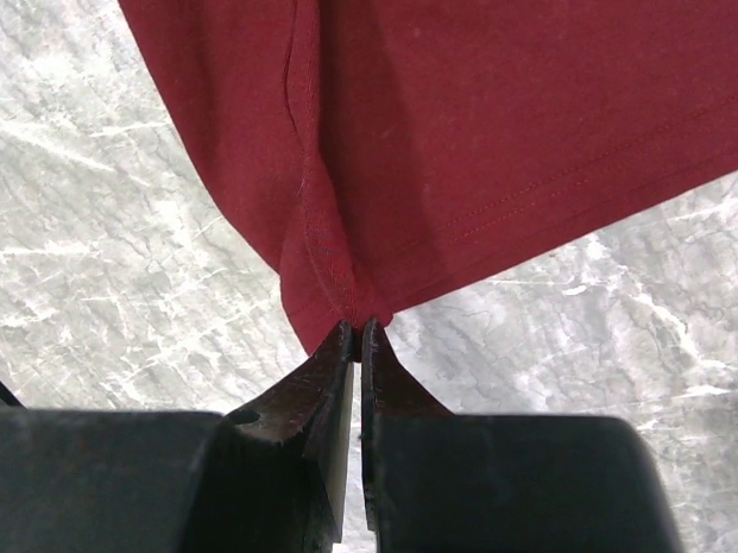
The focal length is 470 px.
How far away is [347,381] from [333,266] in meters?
0.094

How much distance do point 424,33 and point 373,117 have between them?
35 mm

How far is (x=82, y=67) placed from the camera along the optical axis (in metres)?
0.179

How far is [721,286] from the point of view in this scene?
20.8 centimetres

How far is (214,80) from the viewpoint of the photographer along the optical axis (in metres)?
0.177

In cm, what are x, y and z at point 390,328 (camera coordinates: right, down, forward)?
(1.0, 2.5, 22.1)

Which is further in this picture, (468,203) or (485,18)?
(468,203)

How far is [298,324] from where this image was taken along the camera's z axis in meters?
0.217

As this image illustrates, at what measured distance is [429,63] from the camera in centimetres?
17.4

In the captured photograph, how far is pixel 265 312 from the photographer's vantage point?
0.718 ft

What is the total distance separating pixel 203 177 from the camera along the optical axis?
0.194m

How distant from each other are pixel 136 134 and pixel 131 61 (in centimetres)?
2.8

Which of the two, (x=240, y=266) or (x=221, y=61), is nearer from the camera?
(x=221, y=61)

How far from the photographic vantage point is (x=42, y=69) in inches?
7.08

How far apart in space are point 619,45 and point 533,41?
32 millimetres

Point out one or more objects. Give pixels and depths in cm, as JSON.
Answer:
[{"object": "t-shirt", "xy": [461, 133], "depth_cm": 18.4}]

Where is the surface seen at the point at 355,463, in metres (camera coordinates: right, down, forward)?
(-0.001, 0.018, 0.046)
